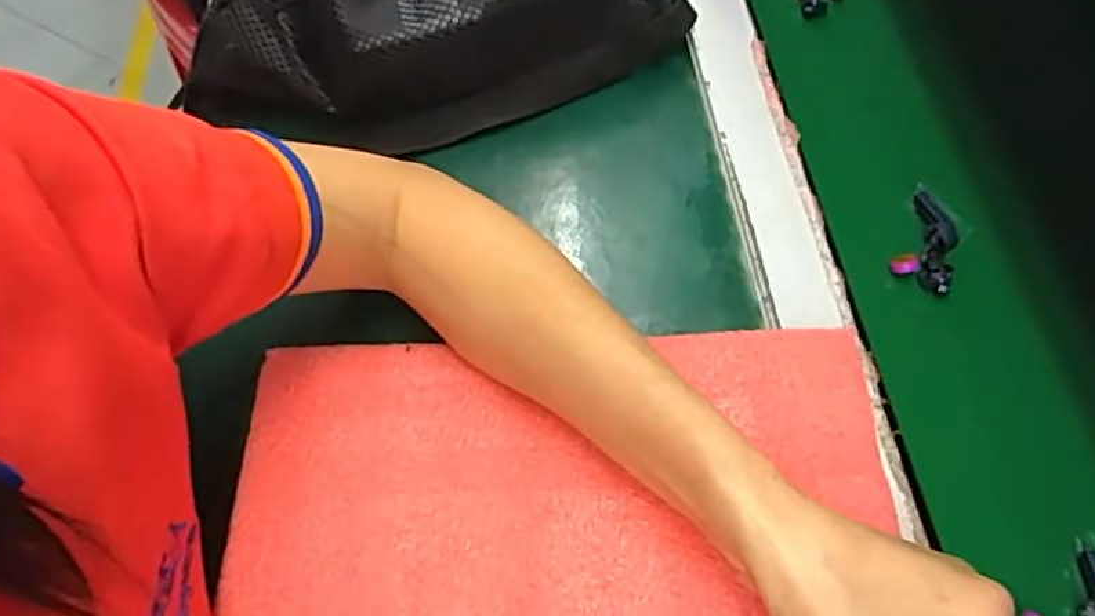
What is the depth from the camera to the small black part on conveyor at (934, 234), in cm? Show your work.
Opposite edges: (927, 188), (899, 277)
Real span across the line of sight ≈ 4.5 cm
Span in pixels = sqrt((927 - 899)^2 + (277 - 188)^2) = 93 px
Focal length ≈ 780 px
Depth = focal length * real span / span in pixels = 780 * 4.5 / 93 = 37.7 cm
